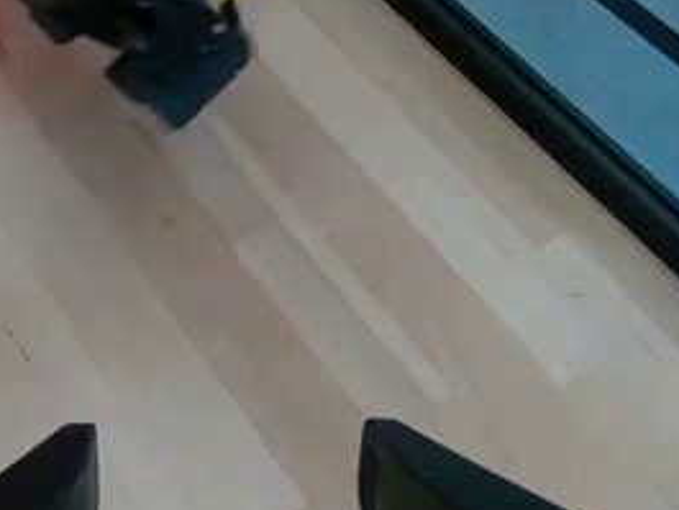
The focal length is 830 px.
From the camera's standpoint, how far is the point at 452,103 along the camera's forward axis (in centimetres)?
52.8

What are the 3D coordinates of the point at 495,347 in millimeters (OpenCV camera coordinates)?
(75, 47, 440)

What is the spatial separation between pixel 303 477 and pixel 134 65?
20.5 cm

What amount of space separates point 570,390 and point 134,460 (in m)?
0.215

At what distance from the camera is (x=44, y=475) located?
0.084 metres

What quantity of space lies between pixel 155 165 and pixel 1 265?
0.104 metres

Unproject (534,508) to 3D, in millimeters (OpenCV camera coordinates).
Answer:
(19, 26, 88)

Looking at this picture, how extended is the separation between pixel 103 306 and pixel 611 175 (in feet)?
0.931

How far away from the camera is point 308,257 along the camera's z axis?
1.473 feet

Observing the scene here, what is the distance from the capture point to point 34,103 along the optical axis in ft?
1.547

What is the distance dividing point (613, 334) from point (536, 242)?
6.2cm

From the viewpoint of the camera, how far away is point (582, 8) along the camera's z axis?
189.8 centimetres

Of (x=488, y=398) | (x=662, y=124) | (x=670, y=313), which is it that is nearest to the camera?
(x=488, y=398)

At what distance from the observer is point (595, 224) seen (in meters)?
0.497

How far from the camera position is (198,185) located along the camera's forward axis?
46.1cm

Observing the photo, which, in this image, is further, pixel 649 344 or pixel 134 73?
pixel 649 344

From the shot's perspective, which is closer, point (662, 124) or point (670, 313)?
point (670, 313)

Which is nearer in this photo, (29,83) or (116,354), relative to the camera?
(116,354)

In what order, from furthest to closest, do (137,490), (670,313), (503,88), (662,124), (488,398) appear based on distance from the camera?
(662,124), (503,88), (670,313), (488,398), (137,490)

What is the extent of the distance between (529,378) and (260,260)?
14.5 cm

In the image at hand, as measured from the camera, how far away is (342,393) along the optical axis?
0.409m

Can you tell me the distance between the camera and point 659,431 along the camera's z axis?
43.3 cm

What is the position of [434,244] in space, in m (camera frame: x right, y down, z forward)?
(0.048, -0.005, 0.469)
